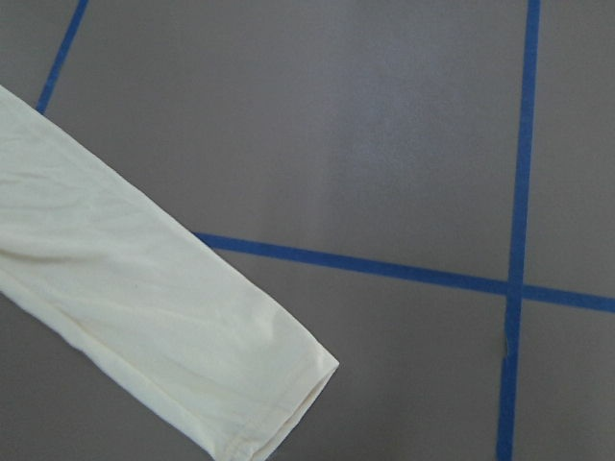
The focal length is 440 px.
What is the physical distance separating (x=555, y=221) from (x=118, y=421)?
33.9 centimetres

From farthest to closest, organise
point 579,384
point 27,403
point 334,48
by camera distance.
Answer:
point 334,48 > point 27,403 > point 579,384

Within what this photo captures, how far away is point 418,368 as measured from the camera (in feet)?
0.984

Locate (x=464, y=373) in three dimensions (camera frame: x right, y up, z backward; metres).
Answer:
(0.104, -0.096, -0.296)

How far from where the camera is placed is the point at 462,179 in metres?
0.332

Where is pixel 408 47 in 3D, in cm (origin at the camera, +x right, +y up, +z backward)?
(8.3, 15.0, -36.6)

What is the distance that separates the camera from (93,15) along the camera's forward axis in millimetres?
407

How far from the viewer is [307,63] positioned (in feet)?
1.219

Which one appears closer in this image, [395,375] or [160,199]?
[395,375]

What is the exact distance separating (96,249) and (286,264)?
15.0 centimetres

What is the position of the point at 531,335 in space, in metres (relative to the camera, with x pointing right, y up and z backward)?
(0.150, -0.072, -0.299)

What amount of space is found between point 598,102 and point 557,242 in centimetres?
11.8

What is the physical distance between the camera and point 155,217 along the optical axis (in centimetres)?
34.7

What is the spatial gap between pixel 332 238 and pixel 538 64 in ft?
0.707

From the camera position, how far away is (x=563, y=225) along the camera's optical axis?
31.6 cm

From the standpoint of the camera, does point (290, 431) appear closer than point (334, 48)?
Yes

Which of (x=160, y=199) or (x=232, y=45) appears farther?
(x=232, y=45)

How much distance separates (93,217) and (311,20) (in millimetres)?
245

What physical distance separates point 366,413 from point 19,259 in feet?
0.948

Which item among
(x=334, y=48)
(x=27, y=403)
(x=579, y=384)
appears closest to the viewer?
(x=579, y=384)

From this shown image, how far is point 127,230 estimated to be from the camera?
0.346 metres

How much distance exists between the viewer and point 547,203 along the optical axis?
321 millimetres

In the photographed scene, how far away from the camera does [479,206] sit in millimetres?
325
